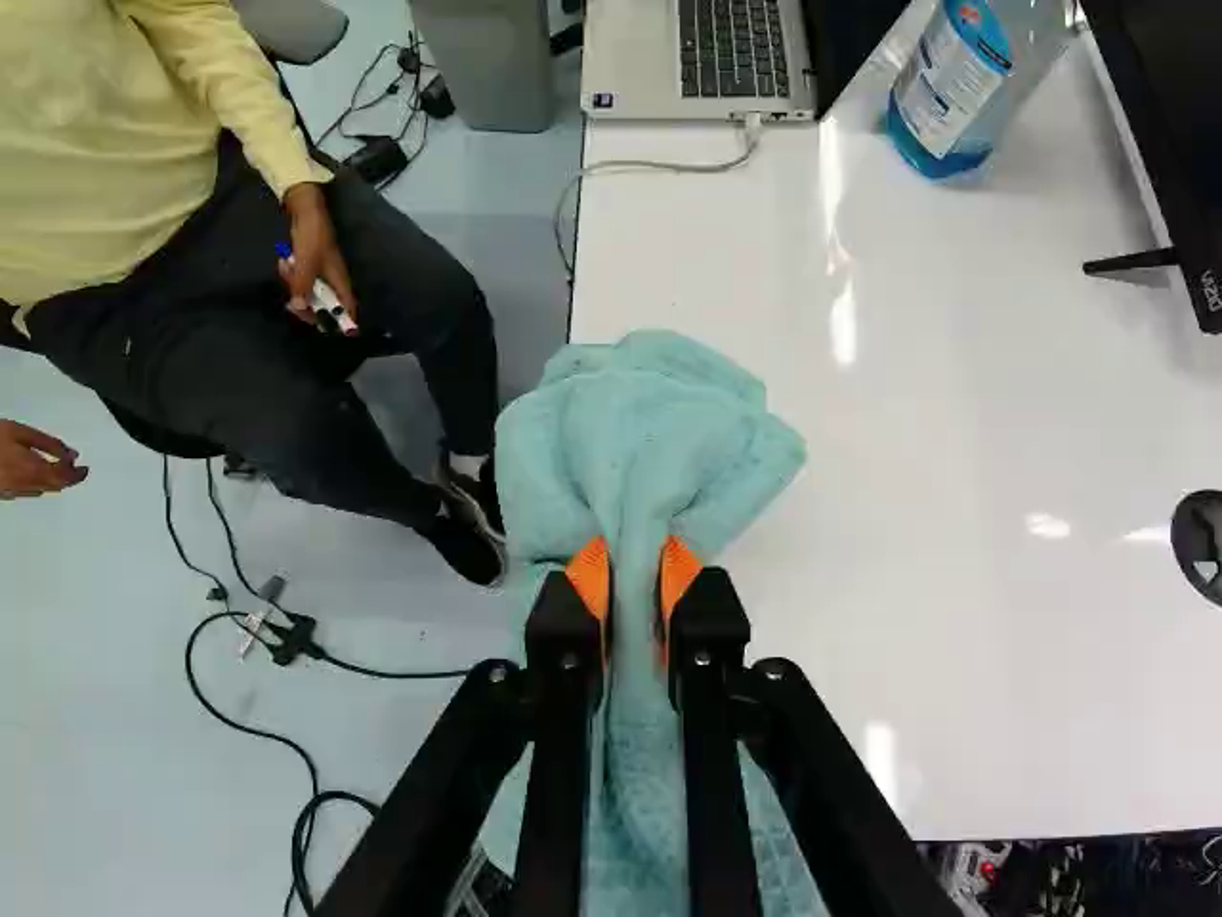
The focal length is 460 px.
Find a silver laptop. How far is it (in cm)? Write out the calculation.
Position in the image: (652, 65)
Edge pixels: (583, 61), (810, 61)
Span in pixels = 810 - 583 = 227 px
Physical span ≈ 22.1 cm
Distance = focal length × physical span / span in pixels = 460 × 22.1 / 227 = 44.8 cm
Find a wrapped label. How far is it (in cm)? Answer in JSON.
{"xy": [951, 81], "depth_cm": 35.2}
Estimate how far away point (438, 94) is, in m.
1.42
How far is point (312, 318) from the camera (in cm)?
59.7
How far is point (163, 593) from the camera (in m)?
1.08
